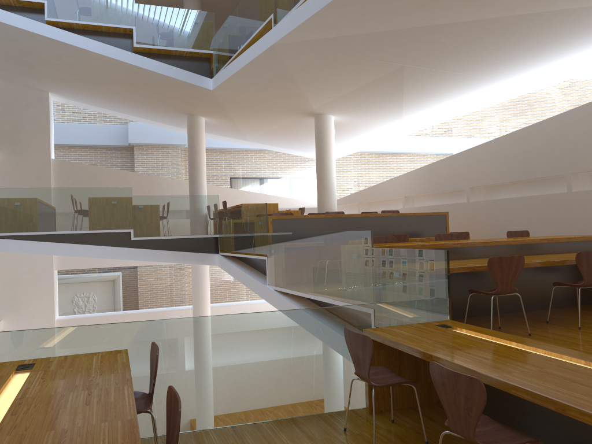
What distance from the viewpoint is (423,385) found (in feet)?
12.6

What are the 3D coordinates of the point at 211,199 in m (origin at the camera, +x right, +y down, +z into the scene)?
(-1.63, -0.43, 9.91)

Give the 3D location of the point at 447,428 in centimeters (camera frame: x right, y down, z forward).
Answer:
(100, 136, 338)

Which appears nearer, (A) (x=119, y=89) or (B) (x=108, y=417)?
(B) (x=108, y=417)

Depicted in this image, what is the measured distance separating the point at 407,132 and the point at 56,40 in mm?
7221

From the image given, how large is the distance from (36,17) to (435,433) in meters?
9.55

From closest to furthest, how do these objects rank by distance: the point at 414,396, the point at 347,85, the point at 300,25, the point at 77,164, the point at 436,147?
the point at 414,396 < the point at 300,25 < the point at 347,85 < the point at 436,147 < the point at 77,164

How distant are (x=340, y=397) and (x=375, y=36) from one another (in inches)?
187

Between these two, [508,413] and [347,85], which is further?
[347,85]

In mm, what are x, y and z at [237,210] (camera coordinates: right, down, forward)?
(-1012, -204, 8846)

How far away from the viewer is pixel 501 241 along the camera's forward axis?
5547 mm

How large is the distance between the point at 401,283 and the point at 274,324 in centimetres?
145

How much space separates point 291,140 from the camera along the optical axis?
14082mm

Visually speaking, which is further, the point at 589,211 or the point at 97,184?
the point at 97,184

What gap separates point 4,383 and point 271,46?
569cm

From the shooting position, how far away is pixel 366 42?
6.86m

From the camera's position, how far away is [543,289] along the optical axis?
5671mm

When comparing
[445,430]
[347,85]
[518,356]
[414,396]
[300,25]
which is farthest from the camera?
[347,85]

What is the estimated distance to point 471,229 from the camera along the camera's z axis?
929 centimetres

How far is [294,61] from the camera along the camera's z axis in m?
7.72

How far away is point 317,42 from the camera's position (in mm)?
6926

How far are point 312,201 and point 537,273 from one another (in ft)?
33.9

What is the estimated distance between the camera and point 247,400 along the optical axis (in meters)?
3.57
